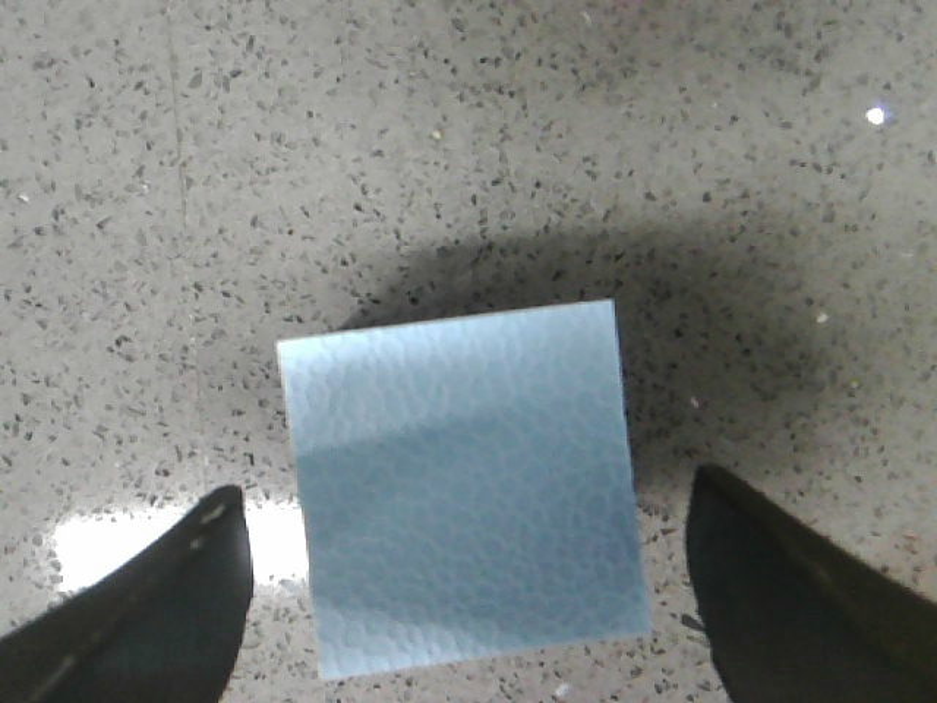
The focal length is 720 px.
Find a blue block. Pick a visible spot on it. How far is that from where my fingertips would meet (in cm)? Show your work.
Where the fingertips would meet: pixel (482, 532), depth ~ 11.7 cm
Blue block: pixel (460, 445), depth ~ 12.8 cm
Ahead = object depth - fingertip depth = 12.8 - 11.7 = 1.1 cm
Right of the fingertips ~ -0.4 cm
Down from the fingertips ~ -1.2 cm
Straight-line distance = sqrt(ahead**2 + right**2 + down**2) = sqrt(1.1**2 + (-0.4)**2 + (-1.2)**2) = 1.7 cm
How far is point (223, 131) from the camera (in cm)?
18.5
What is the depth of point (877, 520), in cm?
19.2
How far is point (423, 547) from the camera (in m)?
0.128
